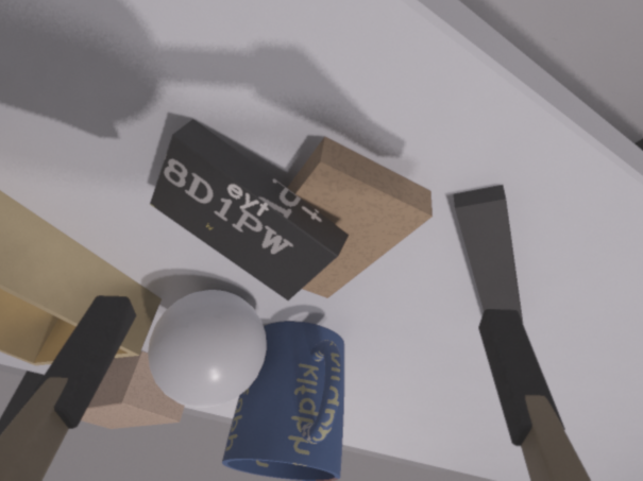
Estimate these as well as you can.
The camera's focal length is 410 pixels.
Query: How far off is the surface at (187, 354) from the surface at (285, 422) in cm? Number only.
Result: 7.3
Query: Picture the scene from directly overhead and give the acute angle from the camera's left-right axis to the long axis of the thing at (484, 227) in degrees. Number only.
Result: 66
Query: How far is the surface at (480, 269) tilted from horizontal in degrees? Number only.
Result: 0
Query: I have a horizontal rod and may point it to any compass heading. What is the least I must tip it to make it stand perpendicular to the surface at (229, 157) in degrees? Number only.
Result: 0
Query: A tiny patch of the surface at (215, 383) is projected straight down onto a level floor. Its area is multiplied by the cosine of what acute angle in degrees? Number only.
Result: 39
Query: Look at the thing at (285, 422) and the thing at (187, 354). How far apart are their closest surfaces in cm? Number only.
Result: 0.6
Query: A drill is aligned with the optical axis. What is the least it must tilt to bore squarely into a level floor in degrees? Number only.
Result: 54
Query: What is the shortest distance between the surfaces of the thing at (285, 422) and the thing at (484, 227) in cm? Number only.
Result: 8.7
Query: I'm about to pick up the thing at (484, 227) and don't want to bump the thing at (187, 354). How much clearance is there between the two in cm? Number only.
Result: 12.4
